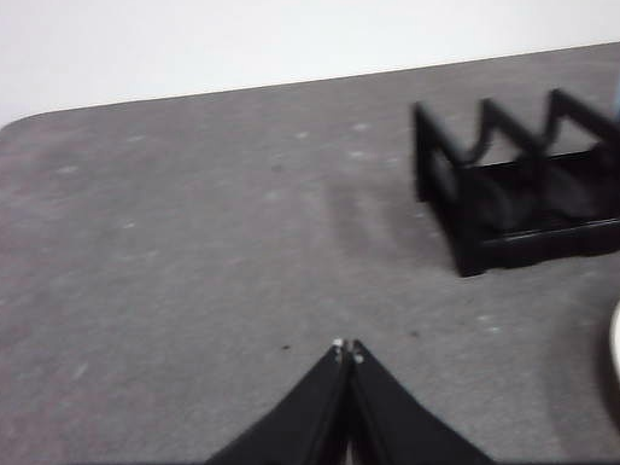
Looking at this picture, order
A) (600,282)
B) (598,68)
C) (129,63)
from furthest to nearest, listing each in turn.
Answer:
(129,63) → (598,68) → (600,282)

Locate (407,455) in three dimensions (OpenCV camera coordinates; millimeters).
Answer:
(14, 33, 78)

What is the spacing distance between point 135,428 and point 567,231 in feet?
0.890

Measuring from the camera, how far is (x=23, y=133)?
685mm

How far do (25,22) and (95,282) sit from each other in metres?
0.476

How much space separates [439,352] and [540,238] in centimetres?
10.8

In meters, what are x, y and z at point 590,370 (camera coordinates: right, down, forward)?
(0.139, 0.068, 0.263)

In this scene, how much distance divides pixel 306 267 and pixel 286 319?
54 millimetres

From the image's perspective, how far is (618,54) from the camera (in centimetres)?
69.9

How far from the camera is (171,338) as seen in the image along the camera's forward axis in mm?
323

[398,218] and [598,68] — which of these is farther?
[598,68]

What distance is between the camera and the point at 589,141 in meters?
0.493

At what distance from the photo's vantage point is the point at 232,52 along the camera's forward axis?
2.418 ft

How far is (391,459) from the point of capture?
7.8 cm

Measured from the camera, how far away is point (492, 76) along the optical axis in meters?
0.680

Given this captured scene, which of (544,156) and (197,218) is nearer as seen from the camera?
(544,156)

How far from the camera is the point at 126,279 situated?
1.252ft

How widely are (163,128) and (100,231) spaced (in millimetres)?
232

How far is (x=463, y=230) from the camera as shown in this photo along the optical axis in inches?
12.75

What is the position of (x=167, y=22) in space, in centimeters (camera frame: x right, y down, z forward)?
(-17.8, -26.3, 71.3)

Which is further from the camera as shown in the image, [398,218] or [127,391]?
[398,218]

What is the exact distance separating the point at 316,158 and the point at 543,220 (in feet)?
0.772

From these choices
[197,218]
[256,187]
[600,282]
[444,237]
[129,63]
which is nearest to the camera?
[600,282]
